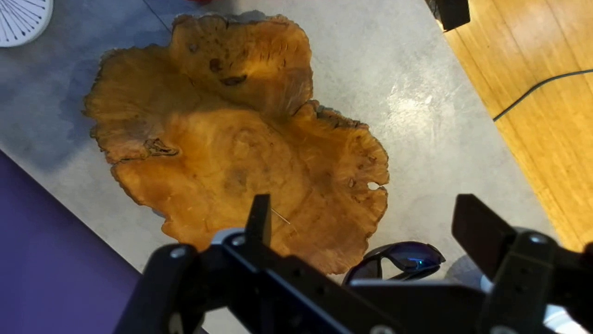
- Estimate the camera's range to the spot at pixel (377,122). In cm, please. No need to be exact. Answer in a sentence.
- Looking through the camera, the spot at pixel (377,122) is about 38cm away.
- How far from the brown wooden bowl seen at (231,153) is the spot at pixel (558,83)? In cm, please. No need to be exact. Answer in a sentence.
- The vector from the spot at pixel (558,83) to the brown wooden bowl seen at (231,153) has a length of 135cm.
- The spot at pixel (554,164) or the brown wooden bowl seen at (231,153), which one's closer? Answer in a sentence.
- Checking the brown wooden bowl seen at (231,153) against the spot at pixel (554,164), the one with less depth is the brown wooden bowl seen at (231,153).
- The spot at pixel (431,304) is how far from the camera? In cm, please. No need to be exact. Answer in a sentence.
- The spot at pixel (431,304) has a depth from the camera of 9cm.
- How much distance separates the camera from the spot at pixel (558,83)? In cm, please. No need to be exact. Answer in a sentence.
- The spot at pixel (558,83) lies at roughly 122cm from the camera.
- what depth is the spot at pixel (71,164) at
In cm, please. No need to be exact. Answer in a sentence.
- The z-distance from the camera to the spot at pixel (71,164) is 37cm.
